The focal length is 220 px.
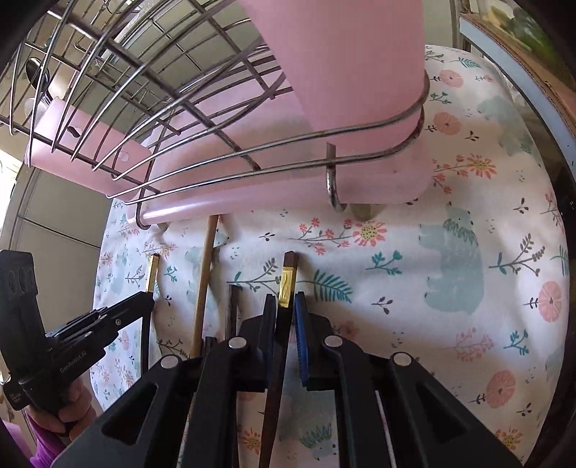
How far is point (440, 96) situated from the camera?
0.11 meters

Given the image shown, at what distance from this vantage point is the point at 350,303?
0.369 ft

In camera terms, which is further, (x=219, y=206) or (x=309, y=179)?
(x=219, y=206)

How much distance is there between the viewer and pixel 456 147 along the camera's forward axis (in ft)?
0.33

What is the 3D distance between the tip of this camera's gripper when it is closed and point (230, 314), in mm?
38

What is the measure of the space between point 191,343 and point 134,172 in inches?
5.96

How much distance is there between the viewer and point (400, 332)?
3.77 inches

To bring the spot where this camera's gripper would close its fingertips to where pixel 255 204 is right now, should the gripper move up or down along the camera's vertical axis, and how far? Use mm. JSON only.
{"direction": "up", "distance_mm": 59}

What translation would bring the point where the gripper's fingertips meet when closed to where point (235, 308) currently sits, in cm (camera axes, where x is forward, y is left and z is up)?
(0.8, 3.4, -0.4)

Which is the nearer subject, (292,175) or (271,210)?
(292,175)

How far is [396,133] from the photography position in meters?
0.07

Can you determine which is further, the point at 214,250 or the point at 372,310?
the point at 214,250

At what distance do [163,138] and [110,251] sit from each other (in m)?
0.19

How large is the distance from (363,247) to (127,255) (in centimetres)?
25.8

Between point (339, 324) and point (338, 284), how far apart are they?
0.02m

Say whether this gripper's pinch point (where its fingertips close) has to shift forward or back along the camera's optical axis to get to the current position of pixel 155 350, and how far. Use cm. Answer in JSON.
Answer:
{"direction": "forward", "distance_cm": 3.1}

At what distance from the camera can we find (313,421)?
96mm

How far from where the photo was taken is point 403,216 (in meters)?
0.11

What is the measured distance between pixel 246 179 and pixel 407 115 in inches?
3.43

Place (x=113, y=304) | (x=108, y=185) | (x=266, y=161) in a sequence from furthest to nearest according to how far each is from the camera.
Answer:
(x=113, y=304) → (x=108, y=185) → (x=266, y=161)

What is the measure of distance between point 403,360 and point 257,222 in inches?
4.68

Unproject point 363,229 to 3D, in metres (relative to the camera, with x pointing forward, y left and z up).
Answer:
(0.121, -0.044, 0.009)

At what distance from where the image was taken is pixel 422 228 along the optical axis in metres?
0.10

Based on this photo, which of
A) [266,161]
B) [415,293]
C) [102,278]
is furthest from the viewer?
[102,278]

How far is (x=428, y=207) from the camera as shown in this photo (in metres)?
0.11

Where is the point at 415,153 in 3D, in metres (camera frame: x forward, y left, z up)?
(0.083, -0.059, 0.042)

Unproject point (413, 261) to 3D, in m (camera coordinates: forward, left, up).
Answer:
(0.103, -0.066, -0.008)
